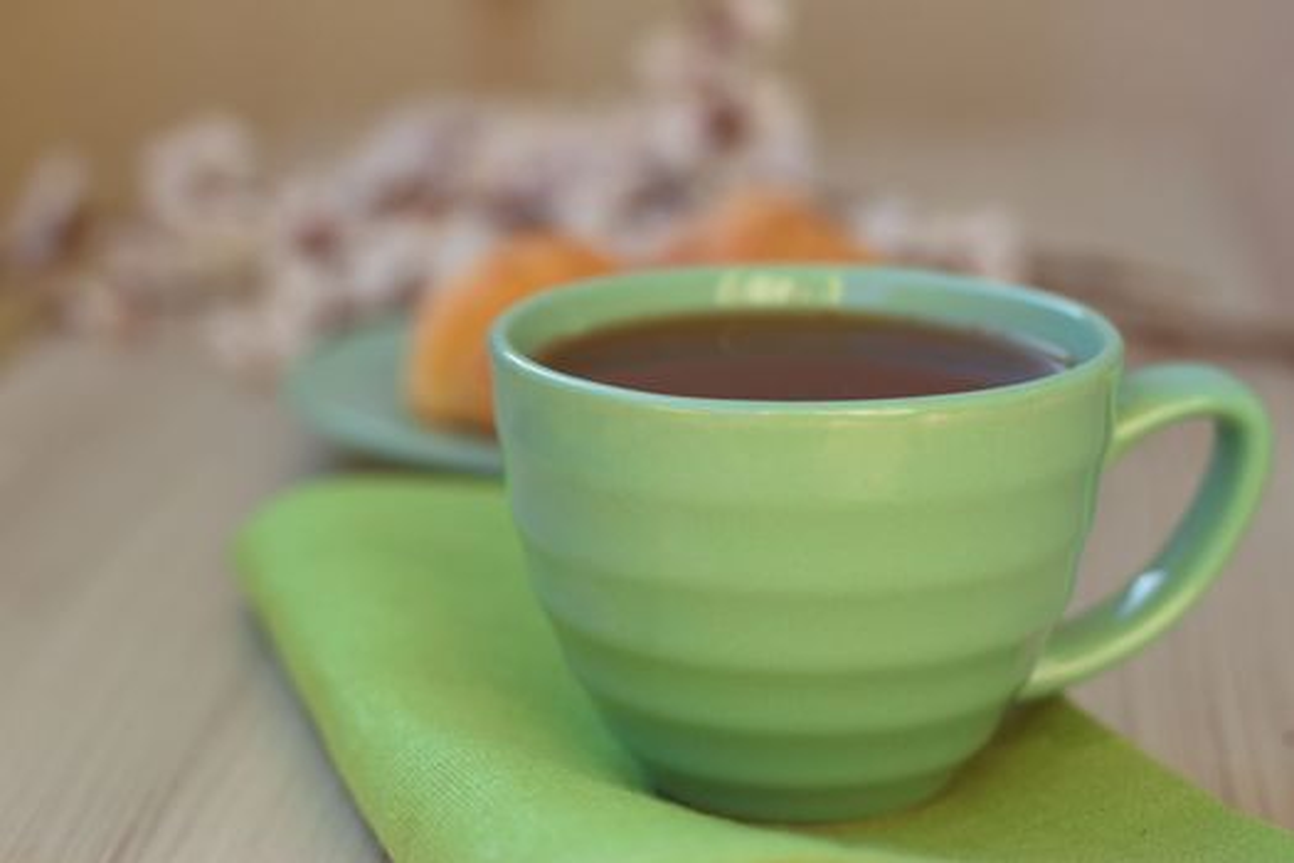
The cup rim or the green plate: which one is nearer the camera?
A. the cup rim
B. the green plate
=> A.
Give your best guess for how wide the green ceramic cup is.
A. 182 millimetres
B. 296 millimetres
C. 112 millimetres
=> C.
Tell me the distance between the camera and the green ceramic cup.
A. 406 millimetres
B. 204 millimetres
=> A.
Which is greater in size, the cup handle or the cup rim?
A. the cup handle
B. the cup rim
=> B.
